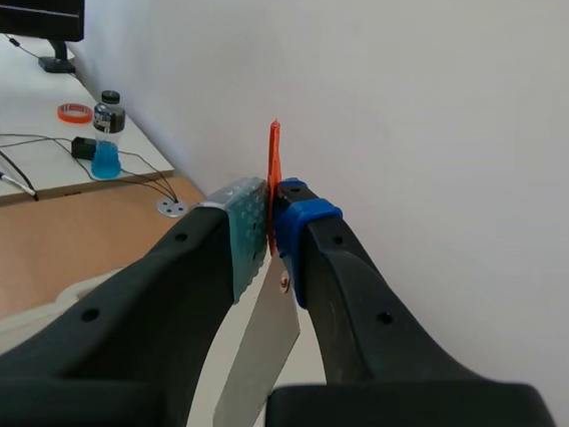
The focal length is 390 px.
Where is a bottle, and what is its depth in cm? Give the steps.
Pixel: (108, 111)
Endpoints: (95, 134), (120, 135)
Span in the image = √((120 − 95)² + (135 − 134)²) = 25 px
Real span ≈ 5.7 cm
Depth = focal length × real span ÷ span in the image = 390 × 5.7 ÷ 25 = 88.9 cm
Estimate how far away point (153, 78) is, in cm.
115.4
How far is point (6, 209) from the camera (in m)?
0.820
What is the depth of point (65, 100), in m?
1.232
